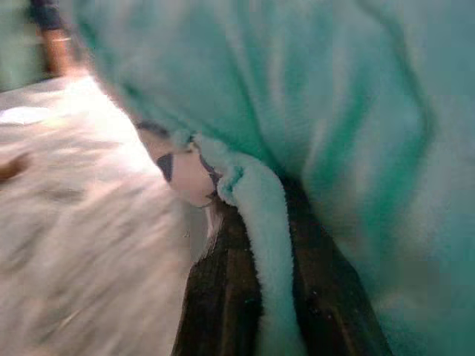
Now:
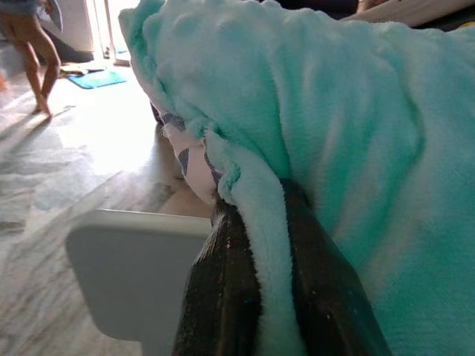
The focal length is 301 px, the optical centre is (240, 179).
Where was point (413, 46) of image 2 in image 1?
out of view
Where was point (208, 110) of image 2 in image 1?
moved
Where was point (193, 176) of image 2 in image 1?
moved
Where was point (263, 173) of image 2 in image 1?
moved
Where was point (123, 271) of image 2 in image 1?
hidden
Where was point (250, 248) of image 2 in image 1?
on the gripper
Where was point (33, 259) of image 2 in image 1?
[88, 228]
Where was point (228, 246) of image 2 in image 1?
on the gripper
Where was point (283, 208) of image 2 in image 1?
on the gripper
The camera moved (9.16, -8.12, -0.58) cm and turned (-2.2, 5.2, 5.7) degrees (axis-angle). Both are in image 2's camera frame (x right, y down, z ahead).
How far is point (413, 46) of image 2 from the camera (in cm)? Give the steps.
Match in image 1: out of view, so can't triangulate
Depth by eye ≈ 11.2 cm
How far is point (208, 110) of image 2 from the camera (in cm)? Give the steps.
Match in image 1: it moved, so can't triangulate
Depth by eye ≈ 9.6 cm
